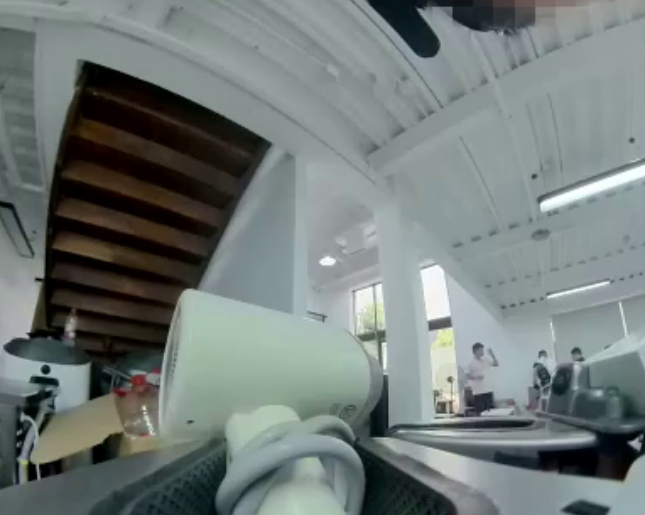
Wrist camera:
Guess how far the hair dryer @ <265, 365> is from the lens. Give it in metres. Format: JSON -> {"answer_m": 0.10}
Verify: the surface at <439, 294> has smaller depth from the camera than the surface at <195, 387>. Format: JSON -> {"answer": false}
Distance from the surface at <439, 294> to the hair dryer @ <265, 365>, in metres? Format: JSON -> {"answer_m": 6.30}
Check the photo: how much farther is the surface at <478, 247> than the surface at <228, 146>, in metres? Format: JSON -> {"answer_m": 1.51}
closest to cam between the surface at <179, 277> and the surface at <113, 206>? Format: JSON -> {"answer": "surface at <113, 206>"}
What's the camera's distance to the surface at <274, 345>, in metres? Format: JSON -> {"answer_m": 0.10}
